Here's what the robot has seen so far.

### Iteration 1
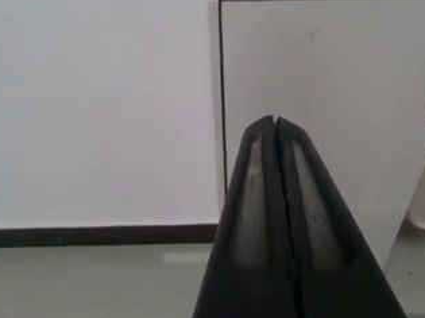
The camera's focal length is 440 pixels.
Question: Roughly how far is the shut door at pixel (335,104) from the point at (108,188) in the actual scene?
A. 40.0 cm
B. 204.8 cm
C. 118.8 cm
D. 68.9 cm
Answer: D. 68.9 cm

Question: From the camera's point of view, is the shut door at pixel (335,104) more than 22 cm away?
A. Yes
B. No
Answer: A. Yes

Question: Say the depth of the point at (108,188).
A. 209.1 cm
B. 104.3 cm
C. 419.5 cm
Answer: B. 104.3 cm

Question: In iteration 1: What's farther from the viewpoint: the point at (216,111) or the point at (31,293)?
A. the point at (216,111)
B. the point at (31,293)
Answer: B. the point at (31,293)

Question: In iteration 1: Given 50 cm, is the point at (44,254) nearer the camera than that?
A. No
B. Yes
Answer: A. No


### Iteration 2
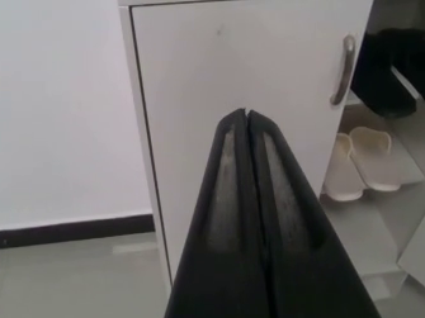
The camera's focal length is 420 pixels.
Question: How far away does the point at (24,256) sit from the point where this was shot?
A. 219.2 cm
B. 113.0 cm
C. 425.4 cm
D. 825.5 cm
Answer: B. 113.0 cm

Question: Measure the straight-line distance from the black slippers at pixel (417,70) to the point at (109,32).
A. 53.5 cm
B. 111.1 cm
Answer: A. 53.5 cm

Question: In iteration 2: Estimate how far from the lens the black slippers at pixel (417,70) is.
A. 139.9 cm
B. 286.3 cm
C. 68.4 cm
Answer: C. 68.4 cm


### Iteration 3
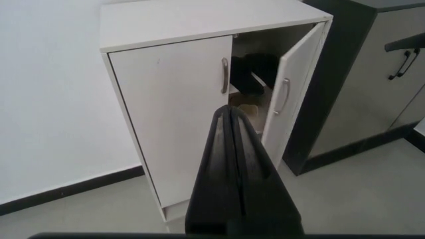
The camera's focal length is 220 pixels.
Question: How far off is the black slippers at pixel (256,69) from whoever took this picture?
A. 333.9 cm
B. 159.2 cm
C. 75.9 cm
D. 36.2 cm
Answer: C. 75.9 cm

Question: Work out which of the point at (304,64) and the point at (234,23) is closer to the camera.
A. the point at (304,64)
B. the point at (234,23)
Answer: B. the point at (234,23)

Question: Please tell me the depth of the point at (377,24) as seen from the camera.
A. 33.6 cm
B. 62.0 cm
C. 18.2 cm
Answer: B. 62.0 cm

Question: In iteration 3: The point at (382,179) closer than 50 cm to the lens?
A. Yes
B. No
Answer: B. No

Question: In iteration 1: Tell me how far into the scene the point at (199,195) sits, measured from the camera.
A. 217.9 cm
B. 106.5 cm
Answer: B. 106.5 cm

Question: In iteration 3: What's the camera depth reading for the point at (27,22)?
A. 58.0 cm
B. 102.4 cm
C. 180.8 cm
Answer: A. 58.0 cm

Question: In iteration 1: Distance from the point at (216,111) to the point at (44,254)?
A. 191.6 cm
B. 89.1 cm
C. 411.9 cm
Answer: B. 89.1 cm

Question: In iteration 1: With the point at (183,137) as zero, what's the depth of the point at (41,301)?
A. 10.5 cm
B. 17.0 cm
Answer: B. 17.0 cm

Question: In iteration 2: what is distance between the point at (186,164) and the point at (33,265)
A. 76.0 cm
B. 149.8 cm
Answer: A. 76.0 cm

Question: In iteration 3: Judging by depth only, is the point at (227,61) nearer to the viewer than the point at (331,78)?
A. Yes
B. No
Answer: A. Yes

